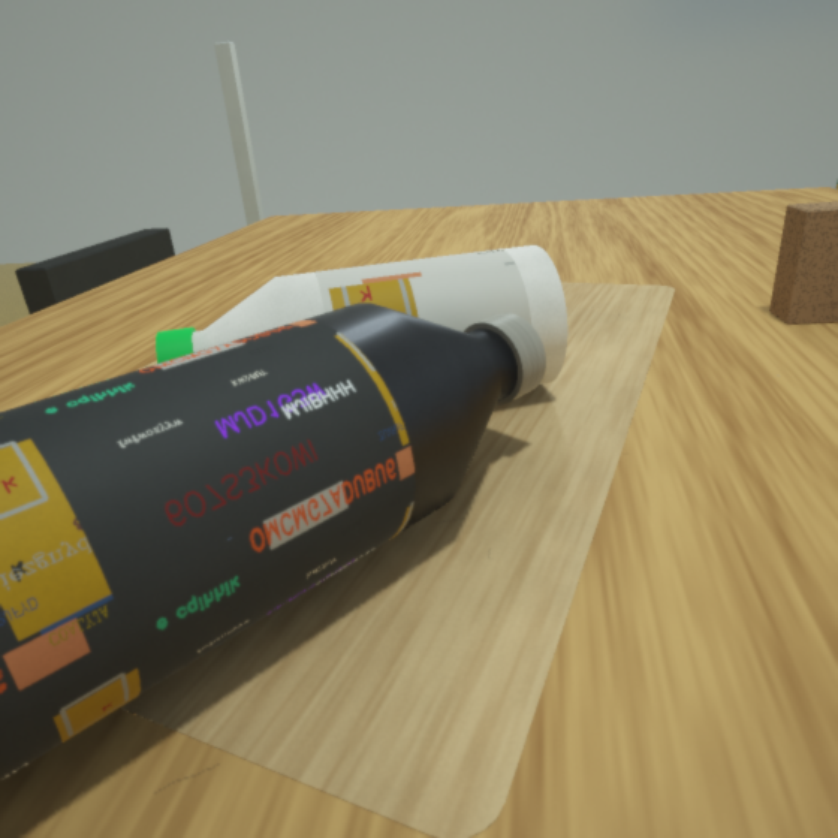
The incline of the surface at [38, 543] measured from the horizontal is 52 degrees.
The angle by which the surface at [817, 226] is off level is 90 degrees.
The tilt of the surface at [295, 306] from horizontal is 38 degrees.
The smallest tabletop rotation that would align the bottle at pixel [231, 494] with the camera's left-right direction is 44 degrees.
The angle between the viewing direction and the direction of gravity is 65 degrees.
